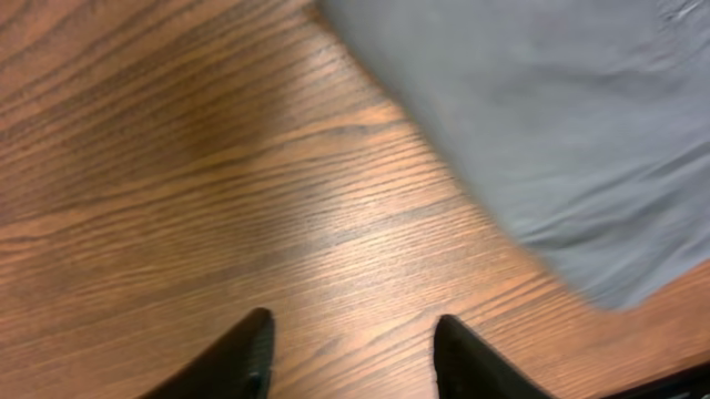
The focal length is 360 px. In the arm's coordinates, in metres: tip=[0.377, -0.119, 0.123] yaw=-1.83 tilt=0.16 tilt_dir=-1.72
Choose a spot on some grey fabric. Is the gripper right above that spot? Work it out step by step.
Grey fabric: pixel (550, 89)
Where the gripper would land: (319, 164)
Offset right in the picture ~ 0.139 m
Offset up in the picture ~ 0.042 m
Picture right, in the arm's axes = (cos(yaw), sin(yaw)) = (cos(-1.83), sin(-1.83)) = (-0.256, -0.967)
Picture up, in the arm's axes = (-sin(yaw), cos(yaw)) = (0.967, -0.256)
Move = offset right * picture right + offset up * picture up = 0.139 * (-0.256, -0.967) + 0.042 * (0.967, -0.256) = (0.005, -0.145) m
New position = tip + move = (0.377, -0.119) + (0.005, -0.145) = (0.382, -0.264) m
Length of the move = sqrt(0.005**2 + (-0.145)**2) = 0.145 m
Lined up (within 0.02 m)? 0.145 >= 0.02, so no
